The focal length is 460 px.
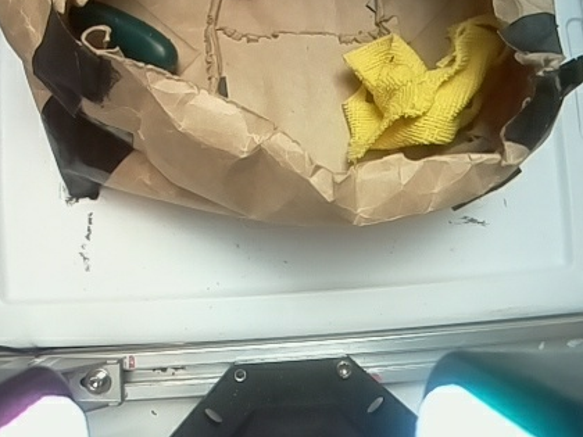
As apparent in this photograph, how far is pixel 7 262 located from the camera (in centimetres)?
26.9

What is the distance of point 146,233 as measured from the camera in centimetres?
27.8

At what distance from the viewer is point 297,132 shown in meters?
0.290

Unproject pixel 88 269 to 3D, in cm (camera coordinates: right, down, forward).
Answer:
(-12.6, 3.2, 27.3)

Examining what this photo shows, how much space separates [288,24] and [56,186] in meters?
0.181

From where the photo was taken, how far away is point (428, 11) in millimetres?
297

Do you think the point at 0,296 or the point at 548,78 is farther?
the point at 0,296

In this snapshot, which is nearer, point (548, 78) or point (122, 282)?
point (548, 78)

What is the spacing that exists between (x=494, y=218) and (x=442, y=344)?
0.085m

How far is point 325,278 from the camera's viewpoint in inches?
11.20

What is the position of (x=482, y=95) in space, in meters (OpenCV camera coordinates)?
(0.103, -0.067, 0.256)

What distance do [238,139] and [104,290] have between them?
0.152 meters

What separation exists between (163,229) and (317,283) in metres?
0.101

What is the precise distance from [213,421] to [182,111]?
17.3cm

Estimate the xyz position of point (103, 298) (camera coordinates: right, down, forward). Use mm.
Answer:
(-116, 50, 272)

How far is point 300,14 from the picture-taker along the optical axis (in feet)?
0.973

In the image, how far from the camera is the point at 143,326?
0.892 feet

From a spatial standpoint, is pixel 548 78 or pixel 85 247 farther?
pixel 85 247

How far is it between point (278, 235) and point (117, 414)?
0.152 meters

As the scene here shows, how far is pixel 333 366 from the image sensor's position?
0.269 metres

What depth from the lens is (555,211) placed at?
0.989 feet
